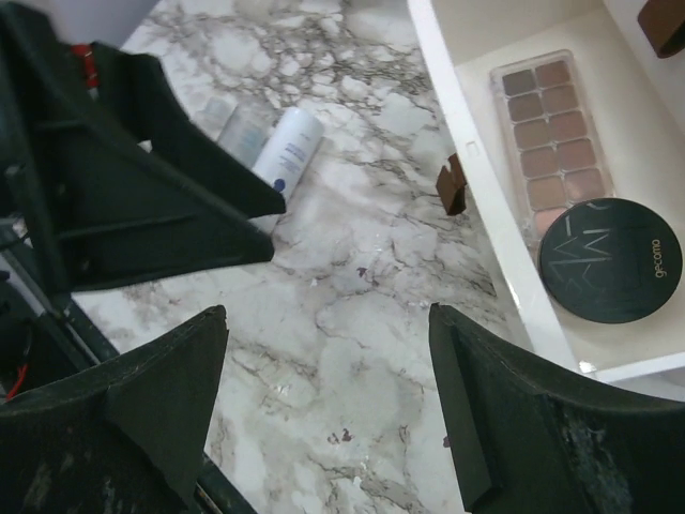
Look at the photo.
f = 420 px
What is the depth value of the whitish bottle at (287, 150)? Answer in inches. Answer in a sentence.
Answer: The camera sees the whitish bottle at (287, 150) at a depth of 15.5 inches.
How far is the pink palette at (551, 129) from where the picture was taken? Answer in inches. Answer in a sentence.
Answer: From where the picture was taken, the pink palette at (551, 129) is about 10.4 inches away.
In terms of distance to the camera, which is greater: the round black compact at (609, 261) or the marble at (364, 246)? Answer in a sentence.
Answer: From the camera's viewpoint, the farther of the round black compact at (609, 261) and the marble at (364, 246) is the marble.
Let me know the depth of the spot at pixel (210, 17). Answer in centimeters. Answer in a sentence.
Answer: Seen from the camera, the spot at pixel (210, 17) lies at a depth of 56.2 centimeters.
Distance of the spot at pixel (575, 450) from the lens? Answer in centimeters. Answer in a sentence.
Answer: The estimated depth of the spot at pixel (575, 450) from the camera is 5.6 centimeters.
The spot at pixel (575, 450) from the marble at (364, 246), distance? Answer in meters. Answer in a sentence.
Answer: Taking depth into account, the spot at pixel (575, 450) and the marble at (364, 246) are 0.327 meters apart.
